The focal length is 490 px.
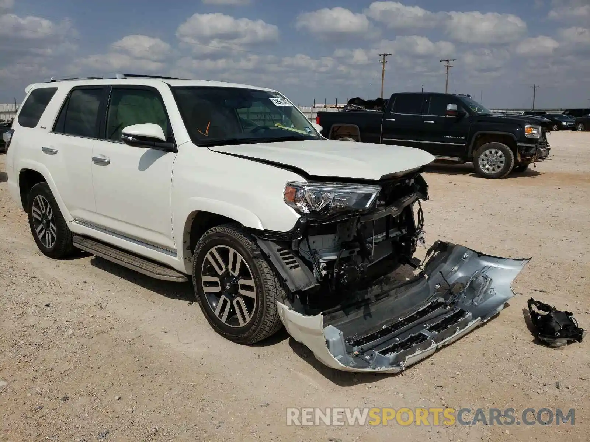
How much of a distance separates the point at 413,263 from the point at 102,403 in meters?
2.79

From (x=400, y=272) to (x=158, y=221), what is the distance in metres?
2.30

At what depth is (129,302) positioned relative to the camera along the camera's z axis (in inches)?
179

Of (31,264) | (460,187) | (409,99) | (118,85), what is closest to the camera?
(118,85)

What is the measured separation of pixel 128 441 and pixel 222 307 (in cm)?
122

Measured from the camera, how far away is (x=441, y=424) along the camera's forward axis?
2877 mm

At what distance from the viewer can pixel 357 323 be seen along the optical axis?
3.58 meters

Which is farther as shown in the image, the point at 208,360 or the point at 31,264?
the point at 31,264

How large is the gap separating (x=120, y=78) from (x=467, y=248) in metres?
3.72

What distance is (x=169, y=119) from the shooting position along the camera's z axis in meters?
4.06

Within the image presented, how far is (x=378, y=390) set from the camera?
3.19m

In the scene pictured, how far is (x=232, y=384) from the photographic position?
3.28 metres

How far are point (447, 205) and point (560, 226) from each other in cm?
190

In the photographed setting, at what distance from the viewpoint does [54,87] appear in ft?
17.9

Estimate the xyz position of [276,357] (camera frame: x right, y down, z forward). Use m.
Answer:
(-0.14, 1.01, 3.61)

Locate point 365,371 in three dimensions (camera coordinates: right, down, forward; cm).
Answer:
(44, 94, 304)

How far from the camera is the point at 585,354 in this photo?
3.59 meters

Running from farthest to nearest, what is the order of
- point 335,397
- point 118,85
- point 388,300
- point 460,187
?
point 460,187
point 118,85
point 388,300
point 335,397

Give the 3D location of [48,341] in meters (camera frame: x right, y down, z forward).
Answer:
(-1.94, 0.95, 3.82)

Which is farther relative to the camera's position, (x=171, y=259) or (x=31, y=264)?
(x=31, y=264)

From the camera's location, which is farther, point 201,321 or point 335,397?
point 201,321

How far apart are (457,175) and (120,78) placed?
31.4ft

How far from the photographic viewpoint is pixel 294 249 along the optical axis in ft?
10.7
